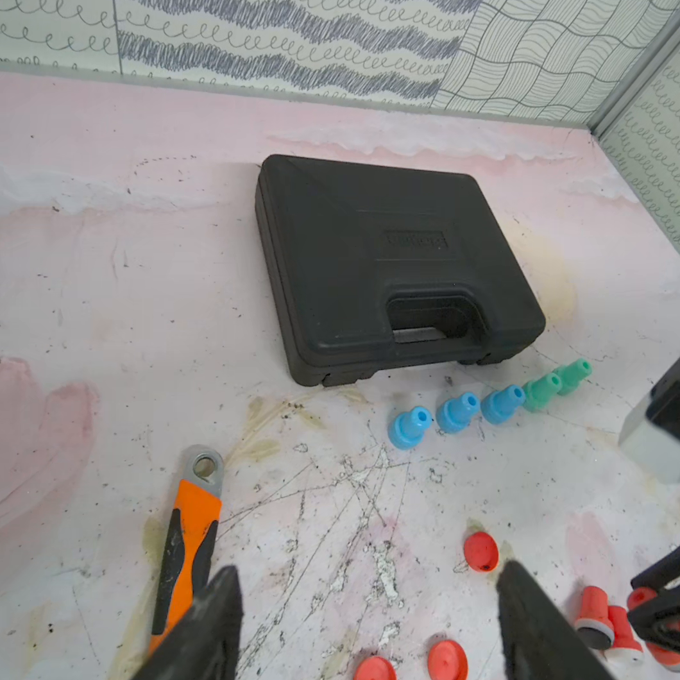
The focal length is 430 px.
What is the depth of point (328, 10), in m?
0.488
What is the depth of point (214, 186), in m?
0.413
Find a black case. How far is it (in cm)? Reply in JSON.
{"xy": [394, 270], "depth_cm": 35.1}
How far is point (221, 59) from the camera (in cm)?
48.6
